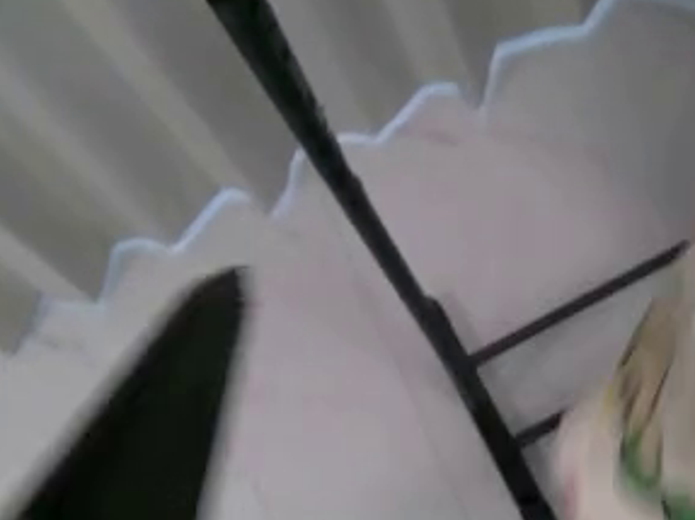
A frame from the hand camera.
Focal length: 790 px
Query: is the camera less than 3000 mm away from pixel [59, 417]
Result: Yes
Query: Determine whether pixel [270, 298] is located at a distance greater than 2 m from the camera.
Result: No
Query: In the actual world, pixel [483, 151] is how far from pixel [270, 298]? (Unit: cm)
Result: About 44.5 cm
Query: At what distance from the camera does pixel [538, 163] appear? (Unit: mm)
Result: About 1306 mm
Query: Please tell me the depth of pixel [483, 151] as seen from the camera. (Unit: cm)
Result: About 136.4 cm
